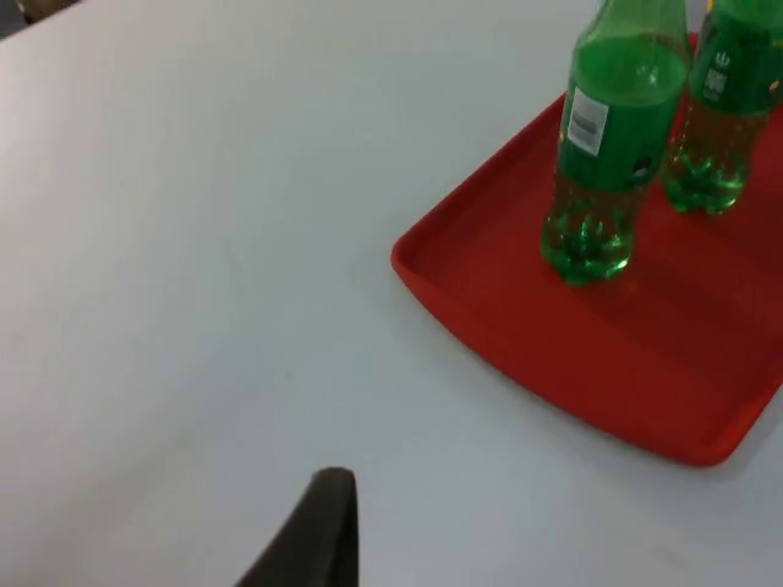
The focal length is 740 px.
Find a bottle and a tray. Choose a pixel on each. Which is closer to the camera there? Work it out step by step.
Bottle: pixel (631, 55), depth ≈ 38.1 cm
Tray: pixel (662, 355), depth ≈ 47.8 cm
Comparison: 38.1 < 47.8
Closer: bottle
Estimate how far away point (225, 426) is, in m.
0.47
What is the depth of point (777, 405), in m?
0.46
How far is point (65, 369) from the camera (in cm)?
50.7
